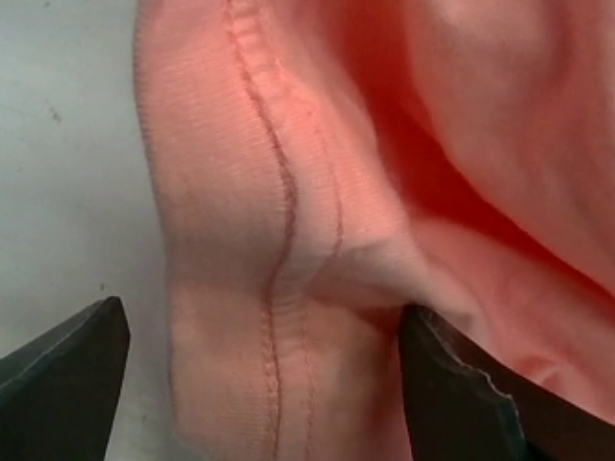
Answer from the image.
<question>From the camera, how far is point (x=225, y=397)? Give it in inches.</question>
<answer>The range from the camera to point (x=225, y=397) is 5.5 inches.</answer>
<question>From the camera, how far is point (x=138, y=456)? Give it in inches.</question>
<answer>The range from the camera to point (x=138, y=456) is 6.8 inches.</answer>
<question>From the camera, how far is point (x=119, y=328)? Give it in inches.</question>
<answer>The range from the camera to point (x=119, y=328) is 5.9 inches.</answer>
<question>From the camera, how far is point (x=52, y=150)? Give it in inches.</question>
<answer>The range from the camera to point (x=52, y=150) is 7.6 inches.</answer>
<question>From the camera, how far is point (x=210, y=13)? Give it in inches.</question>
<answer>The range from the camera to point (x=210, y=13) is 4.4 inches.</answer>
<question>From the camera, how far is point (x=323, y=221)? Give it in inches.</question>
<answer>The range from the camera to point (x=323, y=221) is 4.6 inches.</answer>
